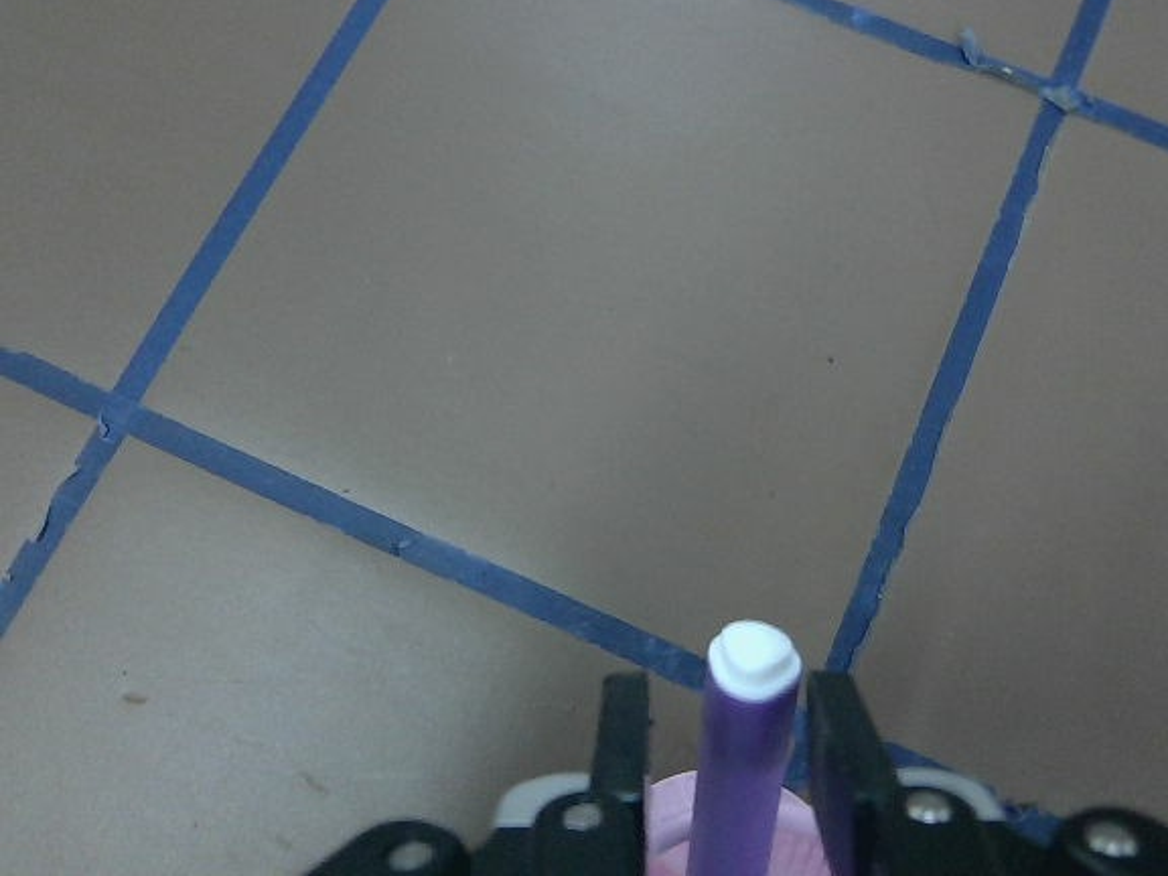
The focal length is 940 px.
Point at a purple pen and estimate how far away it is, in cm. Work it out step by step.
Pixel: (755, 664)
Opposite edges: (702, 746), (785, 754)
Size in the image = √((785 - 702)² + (754 - 746)²) = 83 px
Real size ≈ 1.4 cm
Distance from the camera = focal length × real size / size in the image = 940 × 1.4 / 83 = 15.9 cm
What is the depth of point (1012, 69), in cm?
34.7
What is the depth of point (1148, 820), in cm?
10.6
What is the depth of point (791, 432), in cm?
30.9
